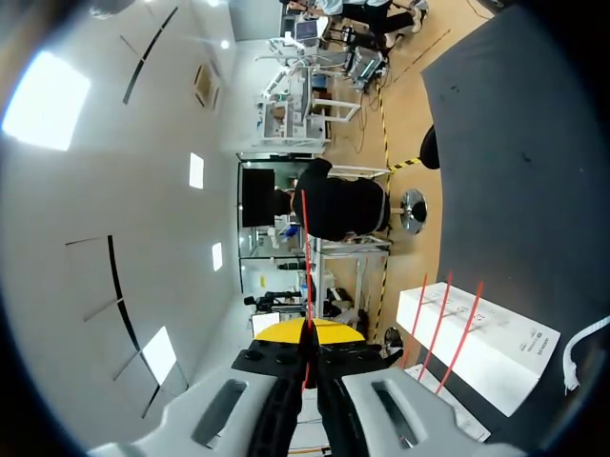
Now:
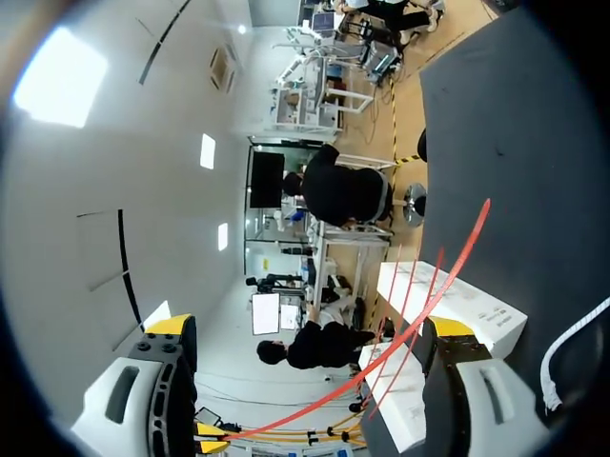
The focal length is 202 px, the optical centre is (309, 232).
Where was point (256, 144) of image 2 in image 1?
[245, 160]
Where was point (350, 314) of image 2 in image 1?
[353, 327]
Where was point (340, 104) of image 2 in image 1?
[327, 114]
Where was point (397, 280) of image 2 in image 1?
[424, 312]
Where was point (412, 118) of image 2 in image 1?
[401, 123]
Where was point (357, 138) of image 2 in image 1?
[347, 148]
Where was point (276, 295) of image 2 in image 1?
[276, 314]
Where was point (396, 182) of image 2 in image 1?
[391, 189]
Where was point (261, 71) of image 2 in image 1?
[246, 86]
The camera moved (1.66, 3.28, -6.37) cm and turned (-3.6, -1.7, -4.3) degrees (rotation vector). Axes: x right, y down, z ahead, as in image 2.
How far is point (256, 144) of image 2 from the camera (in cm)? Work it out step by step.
Same point in image 1: (245, 160)
Lens distortion: too large to triangulate
Depth by eye: about 540.5 cm
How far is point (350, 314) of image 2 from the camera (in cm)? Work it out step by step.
Same point in image 1: (353, 327)
Lens distortion: too large to triangulate
Depth by eye: about 223.3 cm
